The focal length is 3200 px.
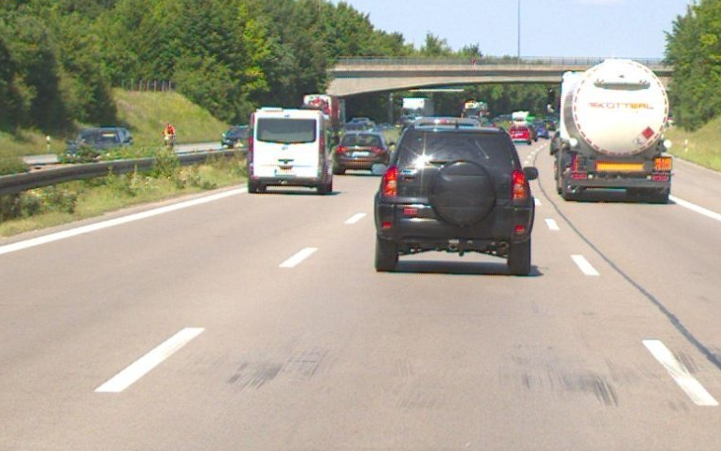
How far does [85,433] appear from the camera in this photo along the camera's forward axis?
15652mm

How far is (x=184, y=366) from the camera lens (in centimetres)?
2007

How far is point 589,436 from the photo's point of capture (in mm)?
16058

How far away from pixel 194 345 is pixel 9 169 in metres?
24.4

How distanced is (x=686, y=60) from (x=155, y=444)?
60311mm

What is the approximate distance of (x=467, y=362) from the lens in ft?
67.9

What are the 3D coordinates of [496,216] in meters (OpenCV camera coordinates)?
(1.44, -0.09, 34.10)

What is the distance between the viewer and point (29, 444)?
595 inches

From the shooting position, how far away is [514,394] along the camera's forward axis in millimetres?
18431

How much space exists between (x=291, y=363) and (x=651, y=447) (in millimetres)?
5110

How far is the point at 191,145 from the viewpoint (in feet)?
257

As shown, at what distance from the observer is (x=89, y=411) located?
16825 mm

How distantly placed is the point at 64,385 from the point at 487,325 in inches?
275

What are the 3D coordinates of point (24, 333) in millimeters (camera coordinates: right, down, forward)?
(-2340, 746, 22477)

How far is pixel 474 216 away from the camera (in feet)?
111

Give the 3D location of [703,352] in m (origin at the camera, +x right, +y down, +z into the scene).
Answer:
(2.39, 0.88, 22.30)
